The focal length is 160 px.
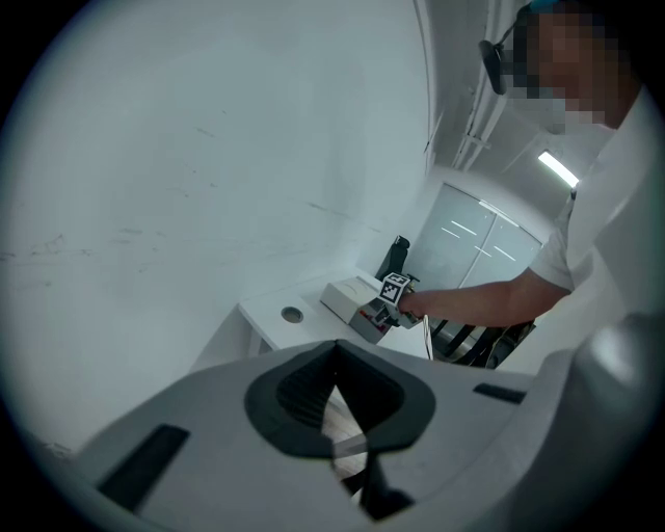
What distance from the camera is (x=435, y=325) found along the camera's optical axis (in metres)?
2.396

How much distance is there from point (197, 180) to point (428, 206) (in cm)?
302.0

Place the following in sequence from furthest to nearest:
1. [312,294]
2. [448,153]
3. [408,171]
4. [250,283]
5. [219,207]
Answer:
[448,153] > [408,171] > [312,294] > [250,283] > [219,207]

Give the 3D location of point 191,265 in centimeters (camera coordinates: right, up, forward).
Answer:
(-26.3, 0.1, 23.5)

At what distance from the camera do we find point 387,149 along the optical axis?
0.644 m

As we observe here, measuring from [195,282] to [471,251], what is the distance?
3232 mm

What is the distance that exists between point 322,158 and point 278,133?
0.157 metres

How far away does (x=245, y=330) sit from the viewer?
45.9 cm

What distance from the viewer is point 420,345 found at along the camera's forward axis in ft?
1.815

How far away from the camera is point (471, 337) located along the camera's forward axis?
194.9 cm

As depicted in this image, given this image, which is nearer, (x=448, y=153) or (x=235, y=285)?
(x=235, y=285)

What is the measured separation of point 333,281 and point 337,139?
584 millimetres

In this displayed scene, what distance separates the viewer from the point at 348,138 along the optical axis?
406mm

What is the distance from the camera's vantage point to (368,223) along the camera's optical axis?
0.948 m

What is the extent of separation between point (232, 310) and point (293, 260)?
24.0 centimetres

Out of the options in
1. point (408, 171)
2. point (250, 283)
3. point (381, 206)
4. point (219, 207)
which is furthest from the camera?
point (408, 171)

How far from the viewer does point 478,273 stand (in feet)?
6.885

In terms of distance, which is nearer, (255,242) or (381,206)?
(255,242)

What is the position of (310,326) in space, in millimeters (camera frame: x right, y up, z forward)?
(-65, -176, 432)

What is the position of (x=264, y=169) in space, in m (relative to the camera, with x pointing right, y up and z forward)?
(-0.135, 0.190, 0.267)

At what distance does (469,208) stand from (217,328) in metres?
3.330

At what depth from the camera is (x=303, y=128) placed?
276 mm

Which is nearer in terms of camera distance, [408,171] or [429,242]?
[408,171]
